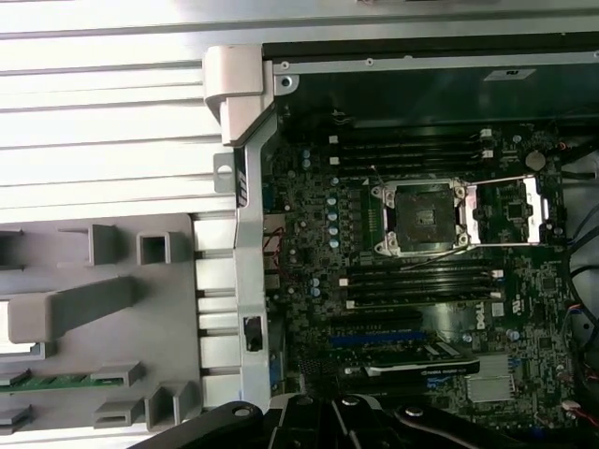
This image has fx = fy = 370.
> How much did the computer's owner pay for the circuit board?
I can't tell from the photo what was paid for the circuit board.
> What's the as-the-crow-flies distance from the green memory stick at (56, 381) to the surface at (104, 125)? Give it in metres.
0.257
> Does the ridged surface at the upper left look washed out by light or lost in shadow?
Washed out by light
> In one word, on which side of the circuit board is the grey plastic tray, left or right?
Left
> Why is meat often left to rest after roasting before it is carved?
Resting helps the meat hold on to its juices when it is cut.
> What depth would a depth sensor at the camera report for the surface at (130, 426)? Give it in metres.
0.344
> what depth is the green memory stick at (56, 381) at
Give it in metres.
0.353
